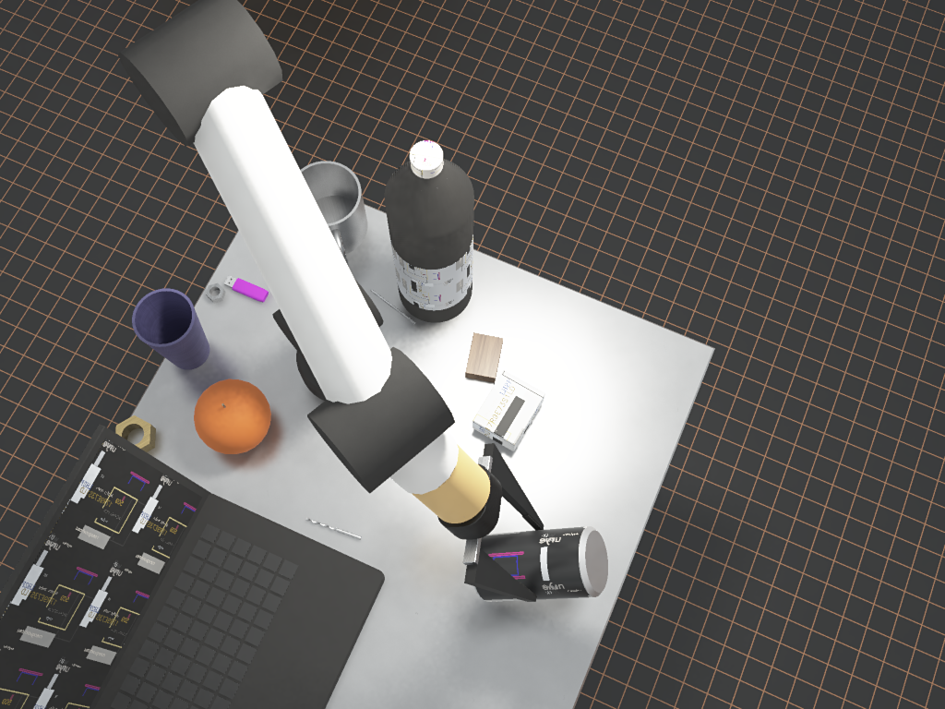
If I'm looking through this camera, how far away is the bottle at x=431, y=234?
=> 0.971m
From the camera's point of view, which is nearer: the nut at x=214, y=288 or the point at x=68, y=354?
=> The nut at x=214, y=288
What is the depth value of the point at x=221, y=534?
=> 1.097m
How much distance separates the camera from the point at x=341, y=626?
=> 1.068m
Give the depth of the plug at x=246, y=288 relative to the camera.
=> 1.196m
Give me the range from the camera to the block at x=484, y=357.
=> 1.160m
